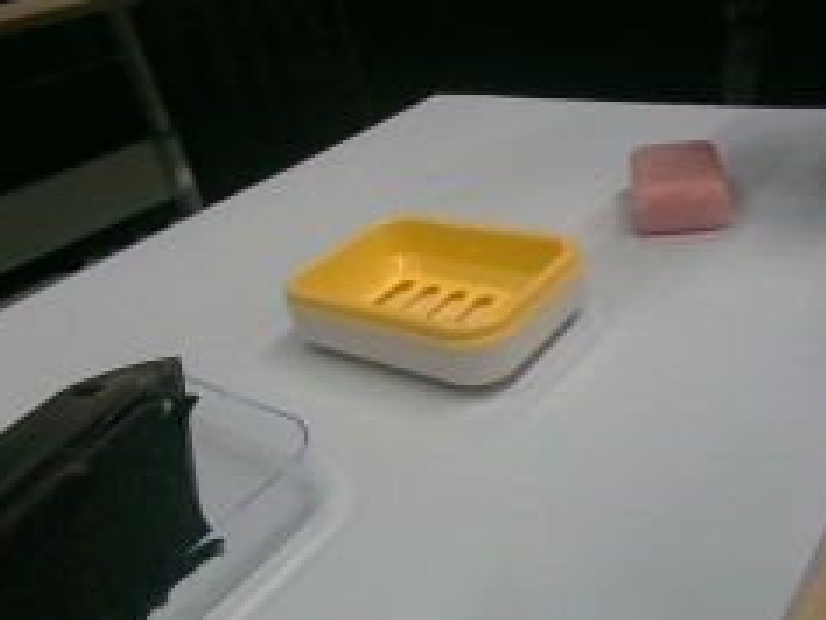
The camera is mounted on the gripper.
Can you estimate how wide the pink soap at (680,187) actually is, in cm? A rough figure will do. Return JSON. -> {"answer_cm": 5}
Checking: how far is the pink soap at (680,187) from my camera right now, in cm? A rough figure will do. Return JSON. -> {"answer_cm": 42}
